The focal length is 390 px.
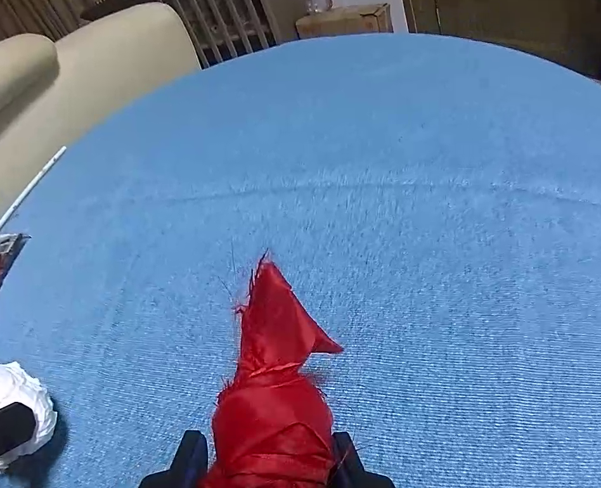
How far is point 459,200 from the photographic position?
219mm

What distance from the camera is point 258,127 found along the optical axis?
35.5 centimetres

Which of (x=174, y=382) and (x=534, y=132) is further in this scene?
(x=534, y=132)

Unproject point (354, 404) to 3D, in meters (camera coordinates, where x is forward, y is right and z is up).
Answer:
(0.144, 0.022, -0.062)

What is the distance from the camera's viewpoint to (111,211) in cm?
31.9

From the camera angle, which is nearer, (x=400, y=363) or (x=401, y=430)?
(x=401, y=430)

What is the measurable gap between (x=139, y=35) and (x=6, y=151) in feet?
1.224

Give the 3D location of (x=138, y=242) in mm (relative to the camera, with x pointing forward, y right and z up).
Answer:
(267, -116, 5)

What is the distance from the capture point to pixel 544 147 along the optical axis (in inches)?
9.67

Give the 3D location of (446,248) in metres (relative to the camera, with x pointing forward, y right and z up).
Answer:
(0.194, 0.076, 0.001)

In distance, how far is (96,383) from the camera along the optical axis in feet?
0.597

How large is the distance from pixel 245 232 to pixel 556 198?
19.7cm

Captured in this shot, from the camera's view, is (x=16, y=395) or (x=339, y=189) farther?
(x=339, y=189)

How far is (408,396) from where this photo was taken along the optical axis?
0.142 m

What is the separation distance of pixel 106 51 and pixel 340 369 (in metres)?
0.737

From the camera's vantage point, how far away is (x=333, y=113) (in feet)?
1.116

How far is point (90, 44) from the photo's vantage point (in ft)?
1.950

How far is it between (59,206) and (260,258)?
0.294 metres

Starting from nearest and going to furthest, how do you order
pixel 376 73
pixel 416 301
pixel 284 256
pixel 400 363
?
pixel 400 363, pixel 416 301, pixel 284 256, pixel 376 73

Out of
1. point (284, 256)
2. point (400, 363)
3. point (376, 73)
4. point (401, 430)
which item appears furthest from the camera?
point (376, 73)

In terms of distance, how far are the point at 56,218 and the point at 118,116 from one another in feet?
0.896

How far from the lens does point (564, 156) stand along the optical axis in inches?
9.22

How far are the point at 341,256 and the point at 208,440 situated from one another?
114 mm
